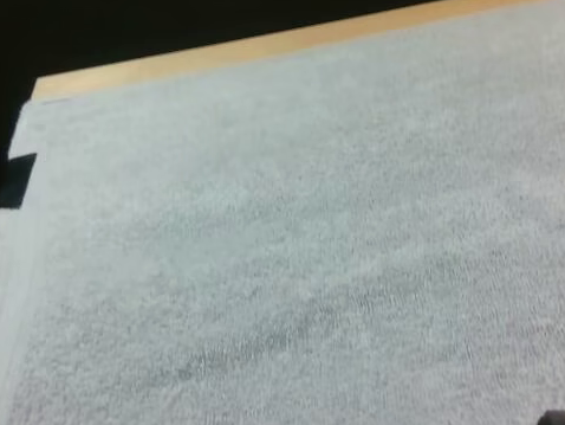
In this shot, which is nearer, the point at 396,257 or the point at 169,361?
the point at 169,361

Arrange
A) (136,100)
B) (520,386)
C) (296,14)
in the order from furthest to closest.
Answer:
(296,14)
(136,100)
(520,386)

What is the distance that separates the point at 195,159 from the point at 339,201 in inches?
5.16

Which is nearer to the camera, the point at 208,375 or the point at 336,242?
the point at 208,375

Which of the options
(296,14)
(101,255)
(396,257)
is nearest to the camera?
(396,257)

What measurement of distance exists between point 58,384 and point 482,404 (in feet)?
0.776

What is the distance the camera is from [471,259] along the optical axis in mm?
428

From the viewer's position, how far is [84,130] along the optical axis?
2.047ft

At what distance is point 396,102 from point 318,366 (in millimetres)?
260

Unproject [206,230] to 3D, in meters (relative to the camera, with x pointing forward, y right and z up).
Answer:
(0.496, -0.052, -0.012)

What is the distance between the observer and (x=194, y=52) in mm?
699

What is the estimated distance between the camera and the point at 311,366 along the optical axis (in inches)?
15.41

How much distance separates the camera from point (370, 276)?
0.434m

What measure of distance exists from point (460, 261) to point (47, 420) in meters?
0.252

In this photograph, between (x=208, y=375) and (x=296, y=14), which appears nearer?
(x=208, y=375)

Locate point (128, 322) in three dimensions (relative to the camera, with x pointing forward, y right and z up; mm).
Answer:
(443, -94, -67)

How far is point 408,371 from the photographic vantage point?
0.376 m

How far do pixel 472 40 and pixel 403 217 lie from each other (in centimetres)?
23.3

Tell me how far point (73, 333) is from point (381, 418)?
0.200 m

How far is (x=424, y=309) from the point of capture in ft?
1.330

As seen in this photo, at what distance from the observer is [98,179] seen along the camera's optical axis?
0.566 metres

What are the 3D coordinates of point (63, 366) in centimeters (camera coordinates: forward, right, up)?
(42.7, -12.8, -9.0)

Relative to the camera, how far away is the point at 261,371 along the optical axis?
1.297 ft
